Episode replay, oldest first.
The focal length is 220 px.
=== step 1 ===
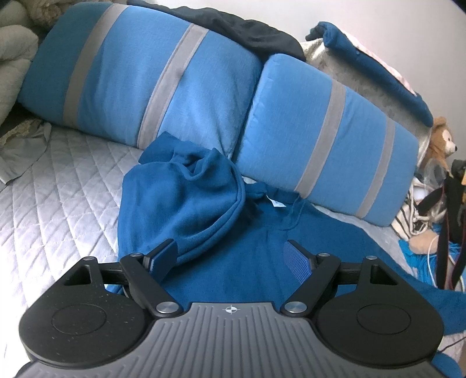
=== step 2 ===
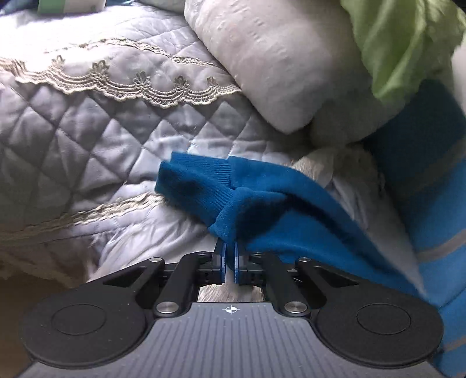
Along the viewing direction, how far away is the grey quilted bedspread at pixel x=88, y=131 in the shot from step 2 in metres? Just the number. 0.152
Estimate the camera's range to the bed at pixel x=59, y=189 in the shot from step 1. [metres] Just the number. 0.260
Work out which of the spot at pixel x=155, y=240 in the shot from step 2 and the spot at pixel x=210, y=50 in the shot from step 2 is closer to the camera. spot at pixel x=155, y=240 in the shot from step 2
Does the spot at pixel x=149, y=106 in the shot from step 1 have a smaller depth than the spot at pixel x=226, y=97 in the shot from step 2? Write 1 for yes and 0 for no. 0
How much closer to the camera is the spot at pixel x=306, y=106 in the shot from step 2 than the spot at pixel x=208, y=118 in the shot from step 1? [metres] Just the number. 0.183
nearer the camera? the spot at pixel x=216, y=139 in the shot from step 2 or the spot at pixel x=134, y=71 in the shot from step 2 spot at pixel x=134, y=71 in the shot from step 2
